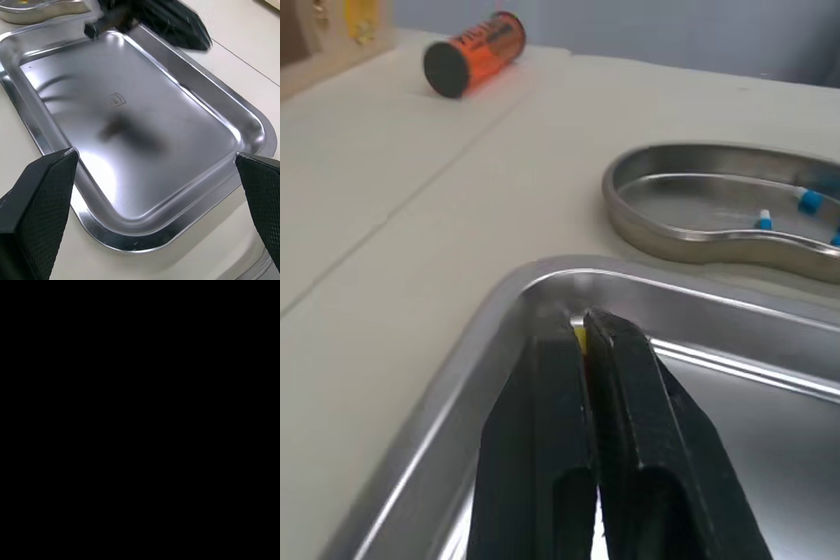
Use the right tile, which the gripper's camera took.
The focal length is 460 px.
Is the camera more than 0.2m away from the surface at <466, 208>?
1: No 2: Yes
2: Yes
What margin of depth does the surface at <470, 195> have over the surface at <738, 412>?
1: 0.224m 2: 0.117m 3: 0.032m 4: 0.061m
2: 0.117m
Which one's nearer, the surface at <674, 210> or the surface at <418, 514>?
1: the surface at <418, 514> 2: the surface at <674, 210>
1: the surface at <418, 514>
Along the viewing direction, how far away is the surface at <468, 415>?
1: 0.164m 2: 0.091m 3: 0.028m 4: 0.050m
1: 0.164m
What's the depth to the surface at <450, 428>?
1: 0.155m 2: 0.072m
1: 0.155m
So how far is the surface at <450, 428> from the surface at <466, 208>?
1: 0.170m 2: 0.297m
1: 0.170m
